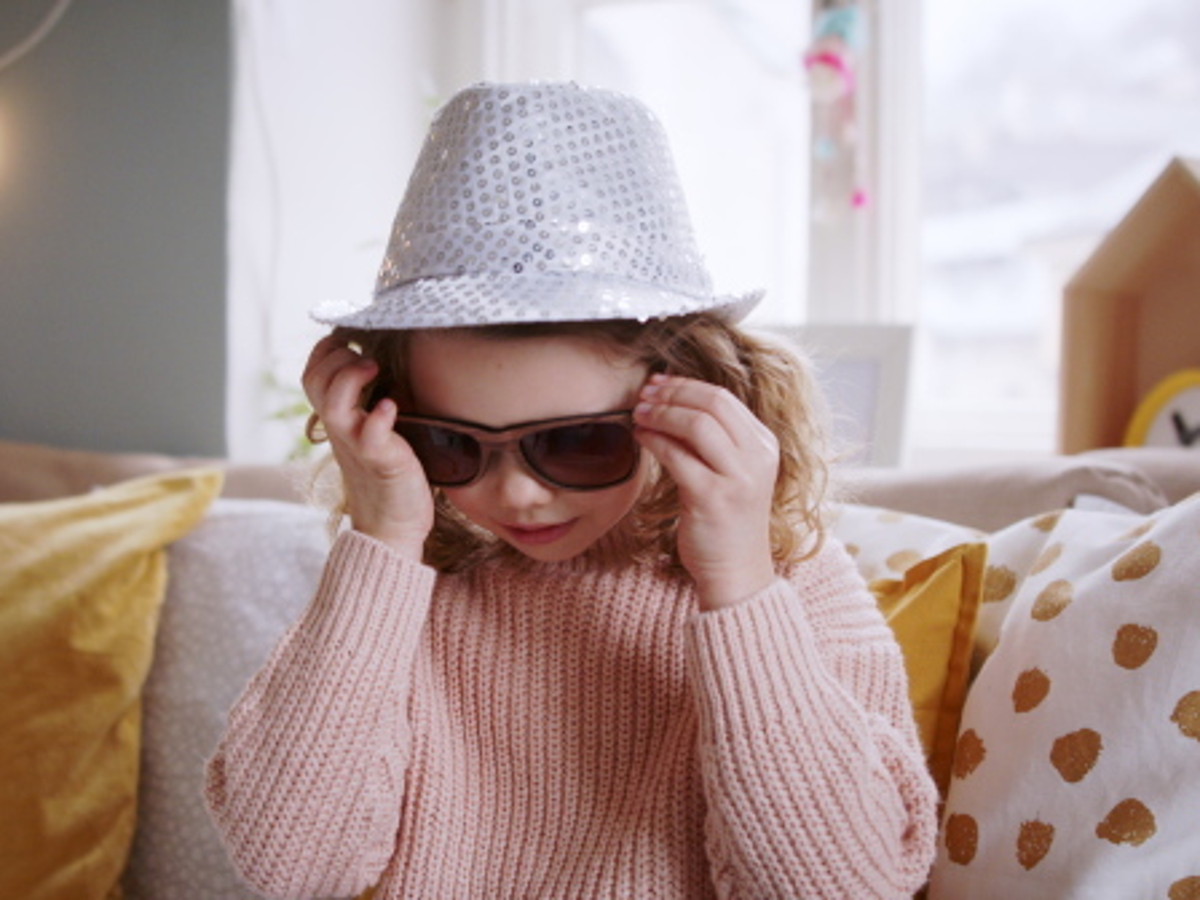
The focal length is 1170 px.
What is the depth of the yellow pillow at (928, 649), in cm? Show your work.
Edges: (975, 542), (941, 794)
True span ≈ 21.0 cm
Apparent span = √((975 − 941)² + (794 − 542)²) = 254 px
Distance = focal length × true span / apparent span = 1170 × 21.0 / 254 = 96.7 cm
